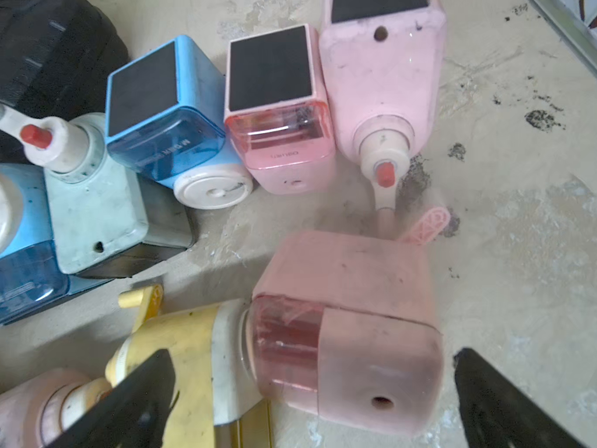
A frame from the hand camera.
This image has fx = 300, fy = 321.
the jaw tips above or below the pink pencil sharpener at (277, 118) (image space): Below.
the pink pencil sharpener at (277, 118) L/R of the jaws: Left.
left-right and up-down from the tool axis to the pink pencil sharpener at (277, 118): 1.8 centimeters left, 5.6 centimeters up.
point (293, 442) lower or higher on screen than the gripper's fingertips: Lower.
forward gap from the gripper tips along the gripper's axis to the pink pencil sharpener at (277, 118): 8.3 centimeters.
